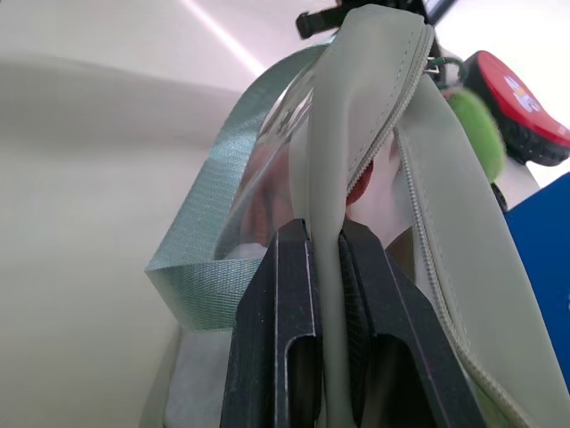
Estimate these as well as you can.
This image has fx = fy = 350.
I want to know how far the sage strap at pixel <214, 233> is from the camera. 0.127 metres.
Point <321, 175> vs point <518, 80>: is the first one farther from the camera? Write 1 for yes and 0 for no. 0
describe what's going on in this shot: A black two-fingered gripper is pinching the edge of a pale grey-green bag beside its open zipper. The bag has a clear plastic panel and a muted green strap, with something reddish visible inside. A red and black object and a fuzzy green ball are at the upper right, with a blue surface at the right edge and a plain pale surface on the left.
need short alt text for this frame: Black gripper holding a pale zippered bag
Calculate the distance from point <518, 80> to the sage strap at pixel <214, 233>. 0.697 metres.
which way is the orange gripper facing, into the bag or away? The gripper is black, facing the bag.
